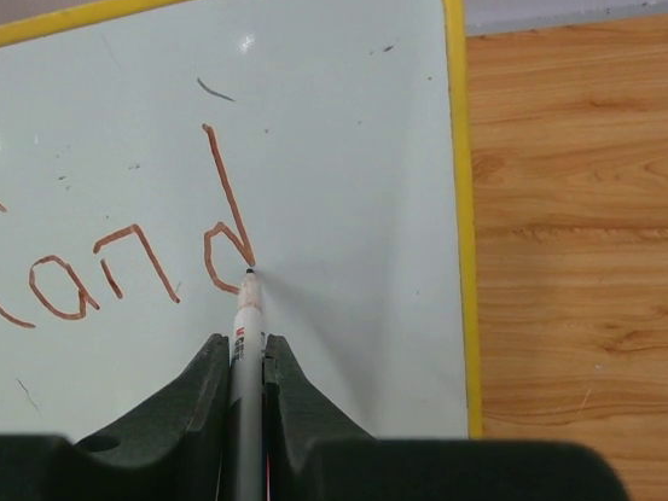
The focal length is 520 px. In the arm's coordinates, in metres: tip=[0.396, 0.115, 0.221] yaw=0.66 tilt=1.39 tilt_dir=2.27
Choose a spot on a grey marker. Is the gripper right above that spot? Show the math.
Grey marker: pixel (249, 344)
Where the gripper would land: (328, 468)
Gap right in the image ≈ 0.003 m
Gap up in the image ≈ -0.005 m, ignoring height (the point only appears above the landing spot because of the viewpoint)
Image right, in the arm's axes = (cos(yaw), sin(yaw)) = (cos(0.66), sin(0.66)) = (0.790, 0.613)
Image up, in the arm's axes = (-sin(yaw), cos(yaw)) = (-0.613, 0.790)
Move = gap right × image right + gap up × image up = 0.003 × (0.790, 0.613) + (-0.005) × (-0.613, 0.790) = (0.005, -0.002) m
Goal = tip + move = (0.396, 0.115) + (0.005, -0.002) = (0.401, 0.113) m
Distance to move = √(0.005² + (-0.002)²) = 0.005 m
Lined up (within 0.02 m)? 0.005 < 0.02, so yes
